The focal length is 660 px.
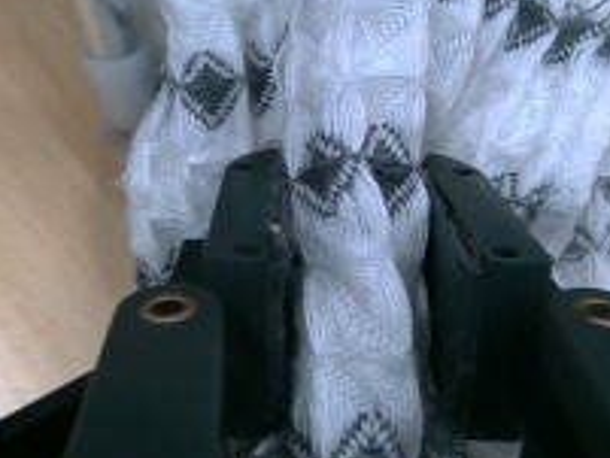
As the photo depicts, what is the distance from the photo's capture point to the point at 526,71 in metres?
0.101

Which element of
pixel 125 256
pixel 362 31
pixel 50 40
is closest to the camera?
pixel 362 31

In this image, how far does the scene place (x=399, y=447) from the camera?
76mm

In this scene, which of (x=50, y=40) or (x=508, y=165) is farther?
(x=50, y=40)

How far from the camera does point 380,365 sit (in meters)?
0.078

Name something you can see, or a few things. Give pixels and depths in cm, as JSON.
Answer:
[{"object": "white cloth", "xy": [396, 50], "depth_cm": 9.0}]

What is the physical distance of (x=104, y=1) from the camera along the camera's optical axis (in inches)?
3.50

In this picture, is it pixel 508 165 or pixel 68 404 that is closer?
pixel 68 404

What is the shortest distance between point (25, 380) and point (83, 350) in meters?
0.010

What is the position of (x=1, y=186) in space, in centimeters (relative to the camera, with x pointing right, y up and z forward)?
(-5.9, 0.8, 12.6)

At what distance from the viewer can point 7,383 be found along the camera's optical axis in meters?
0.110

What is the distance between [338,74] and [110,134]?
0.062 metres

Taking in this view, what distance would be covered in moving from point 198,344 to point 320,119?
0.036 m

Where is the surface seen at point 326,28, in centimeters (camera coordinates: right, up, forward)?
(0.3, 2.8, 9.1)

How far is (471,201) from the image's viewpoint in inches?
3.33

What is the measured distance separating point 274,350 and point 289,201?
0.021 m

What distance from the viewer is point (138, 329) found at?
67mm

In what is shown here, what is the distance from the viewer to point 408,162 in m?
0.088
